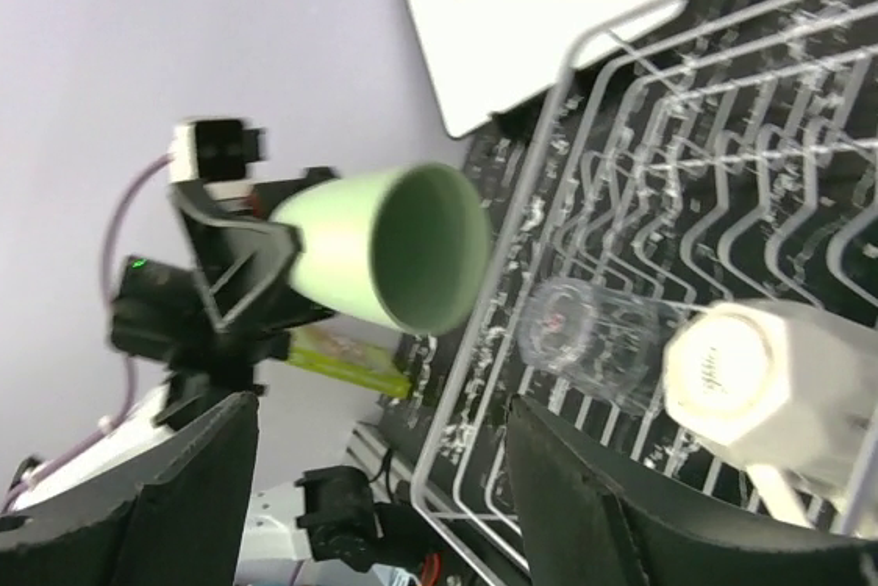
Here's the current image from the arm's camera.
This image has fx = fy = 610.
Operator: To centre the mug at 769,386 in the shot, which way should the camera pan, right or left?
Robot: right
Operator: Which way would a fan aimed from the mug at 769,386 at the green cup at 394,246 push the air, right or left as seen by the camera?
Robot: left
